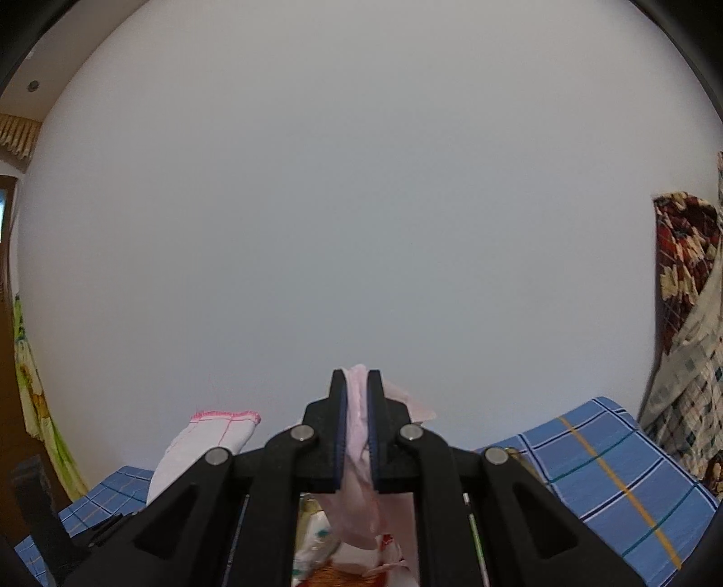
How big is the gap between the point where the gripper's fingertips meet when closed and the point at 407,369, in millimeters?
240

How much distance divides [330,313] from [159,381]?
0.368m

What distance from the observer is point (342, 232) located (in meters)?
0.337

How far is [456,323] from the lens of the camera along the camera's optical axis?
33.9 cm

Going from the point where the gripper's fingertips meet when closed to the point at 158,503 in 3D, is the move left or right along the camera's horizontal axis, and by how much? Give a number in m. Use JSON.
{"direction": "left", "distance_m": 0.051}

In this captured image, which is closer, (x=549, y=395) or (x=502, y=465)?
(x=502, y=465)

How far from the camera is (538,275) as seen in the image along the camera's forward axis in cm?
31.7

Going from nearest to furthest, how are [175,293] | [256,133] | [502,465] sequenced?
1. [502,465]
2. [256,133]
3. [175,293]

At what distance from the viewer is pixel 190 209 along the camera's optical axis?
352 mm

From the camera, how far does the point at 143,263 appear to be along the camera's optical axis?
0.385 meters

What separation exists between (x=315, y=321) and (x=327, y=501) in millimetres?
277

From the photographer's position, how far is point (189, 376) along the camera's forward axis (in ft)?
1.322

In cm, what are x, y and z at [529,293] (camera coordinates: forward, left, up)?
(32.2, -23.8, 1.9)

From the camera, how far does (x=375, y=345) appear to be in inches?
13.97

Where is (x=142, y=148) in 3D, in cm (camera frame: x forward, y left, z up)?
(33.5, 39.1, 29.4)

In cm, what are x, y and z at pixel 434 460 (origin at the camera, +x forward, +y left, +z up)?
(6.4, -2.2, -4.1)

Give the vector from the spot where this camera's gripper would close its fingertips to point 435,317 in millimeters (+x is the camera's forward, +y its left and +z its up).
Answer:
(212, -101, 24)

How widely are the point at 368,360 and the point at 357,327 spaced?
46 mm

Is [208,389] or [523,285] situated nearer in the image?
[523,285]

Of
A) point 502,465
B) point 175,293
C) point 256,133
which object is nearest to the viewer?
point 502,465

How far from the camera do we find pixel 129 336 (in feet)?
1.361

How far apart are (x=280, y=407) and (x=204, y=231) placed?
11.27 inches

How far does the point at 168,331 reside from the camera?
0.397 metres

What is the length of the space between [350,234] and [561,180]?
0.325 metres

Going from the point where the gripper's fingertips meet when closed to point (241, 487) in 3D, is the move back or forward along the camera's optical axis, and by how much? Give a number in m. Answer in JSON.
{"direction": "back", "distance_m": 0.065}

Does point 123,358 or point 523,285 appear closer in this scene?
point 523,285

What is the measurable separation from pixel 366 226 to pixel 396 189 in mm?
61
